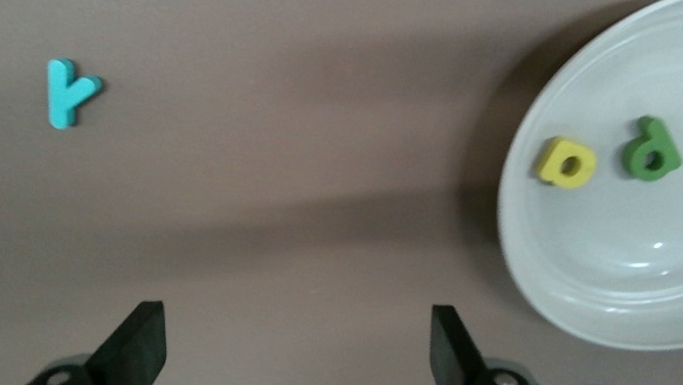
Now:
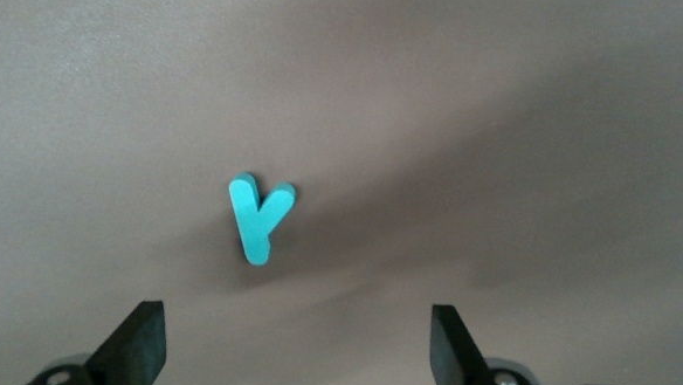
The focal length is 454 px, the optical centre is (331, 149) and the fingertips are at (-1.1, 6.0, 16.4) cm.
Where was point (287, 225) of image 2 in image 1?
[88, 107]
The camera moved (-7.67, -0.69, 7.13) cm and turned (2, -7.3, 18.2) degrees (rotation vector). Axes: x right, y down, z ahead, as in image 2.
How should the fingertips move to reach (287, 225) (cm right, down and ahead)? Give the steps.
Same point in image 1: (88, 107)
Lens distortion: small
Corrected for the turn = (88, 107) rotated by (-2, 7.3, -18.2) degrees = (159, 189)
Parallax in x = 159 - 287 = -128 px
Pixels from centre = 159 - 331 = -172 px
Depth = (focal length * move right - pixels from centre * move ahead) / parallax = (454 * (-7.67) - (-172) * 7.13) / (-128) = (-3482.18 - (-1226.36)) / (-128) = -2255.82 / (-128) = 17.6 cm
Right of the camera = (x - centre x) * depth / focal length = (287 - 331) * 17.6 / 454 = -1.7 cm
Down from the camera = (y - centre y) * depth / focal length = (225 - 149) * 17.6 / 454 = 2.9 cm
From the fingertips = (right, down, depth) - fingertips = (-1.7, 2.9, 17.6) - (-1.1, 6.0, 16.4) = (-0.6, -3.1, 1.2) cm
Is that point where the fingertips would close? no
